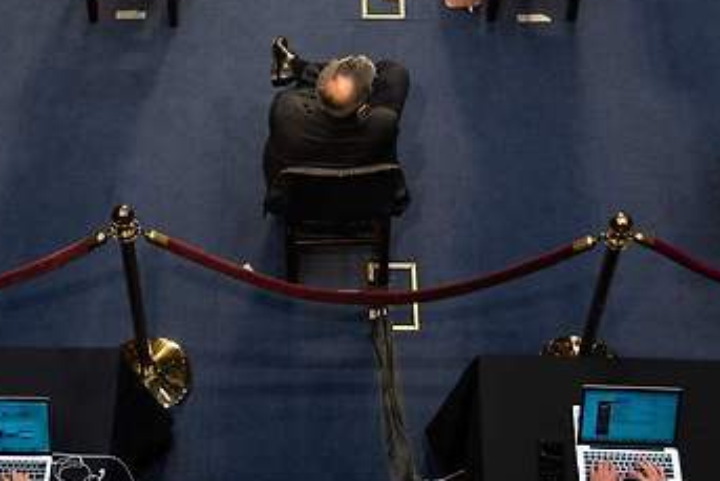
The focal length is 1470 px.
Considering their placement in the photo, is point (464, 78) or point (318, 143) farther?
point (464, 78)

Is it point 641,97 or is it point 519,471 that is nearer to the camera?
point 519,471

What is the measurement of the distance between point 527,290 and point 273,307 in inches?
42.7

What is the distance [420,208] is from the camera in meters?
6.53

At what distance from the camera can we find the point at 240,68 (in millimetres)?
6989

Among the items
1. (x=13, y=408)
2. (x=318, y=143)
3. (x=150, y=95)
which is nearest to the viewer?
(x=13, y=408)

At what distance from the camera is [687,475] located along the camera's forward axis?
4.94 m

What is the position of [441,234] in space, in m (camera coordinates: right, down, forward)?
(0.36, -0.03, 6.45)

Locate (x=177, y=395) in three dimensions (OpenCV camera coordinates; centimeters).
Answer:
(-73, 62, 589)

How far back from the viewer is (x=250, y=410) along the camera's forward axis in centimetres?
590

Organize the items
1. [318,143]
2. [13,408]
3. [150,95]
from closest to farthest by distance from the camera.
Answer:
[13,408]
[318,143]
[150,95]

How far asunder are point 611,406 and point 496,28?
9.21 ft

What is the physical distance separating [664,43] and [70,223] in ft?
9.82

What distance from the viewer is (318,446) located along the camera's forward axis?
5813mm

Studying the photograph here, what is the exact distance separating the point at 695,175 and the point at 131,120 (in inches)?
102

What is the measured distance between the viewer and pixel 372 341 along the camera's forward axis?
6.12 meters

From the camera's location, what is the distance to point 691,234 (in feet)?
21.4

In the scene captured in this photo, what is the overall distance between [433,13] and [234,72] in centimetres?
105

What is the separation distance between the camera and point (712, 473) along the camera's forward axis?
4954mm

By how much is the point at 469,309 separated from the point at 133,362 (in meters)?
1.42

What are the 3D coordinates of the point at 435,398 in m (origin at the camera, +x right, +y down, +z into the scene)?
(0.30, 0.63, 5.96)

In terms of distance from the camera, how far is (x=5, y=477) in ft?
15.8

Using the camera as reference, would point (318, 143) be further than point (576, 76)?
No
